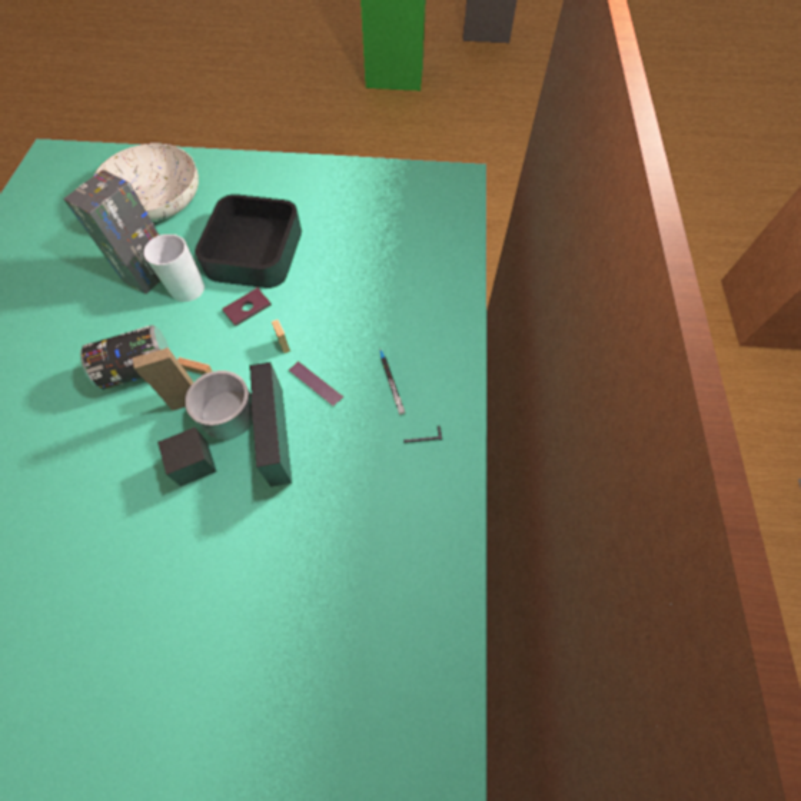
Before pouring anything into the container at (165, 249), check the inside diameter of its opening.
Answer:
62 millimetres
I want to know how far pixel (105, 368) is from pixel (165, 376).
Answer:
116 millimetres
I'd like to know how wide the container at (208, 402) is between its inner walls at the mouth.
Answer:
80 millimetres
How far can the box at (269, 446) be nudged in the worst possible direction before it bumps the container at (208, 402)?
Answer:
10 millimetres
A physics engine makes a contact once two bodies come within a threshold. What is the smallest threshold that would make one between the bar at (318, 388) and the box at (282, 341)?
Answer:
24 millimetres
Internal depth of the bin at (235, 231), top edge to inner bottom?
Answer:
43 millimetres
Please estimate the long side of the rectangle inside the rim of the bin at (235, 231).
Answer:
154 millimetres
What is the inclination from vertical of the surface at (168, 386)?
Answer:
0 degrees
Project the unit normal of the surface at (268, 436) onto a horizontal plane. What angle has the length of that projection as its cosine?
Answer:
90 degrees
